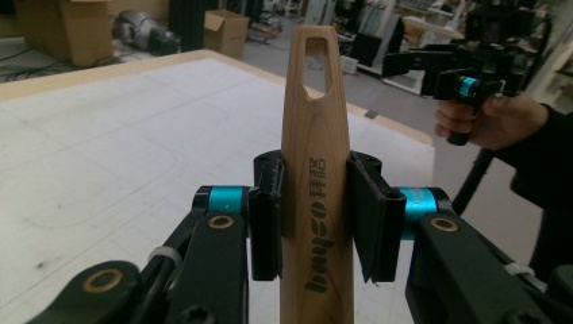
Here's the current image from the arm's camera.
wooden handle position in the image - <315, 135>
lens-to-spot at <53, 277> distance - 0.197 m
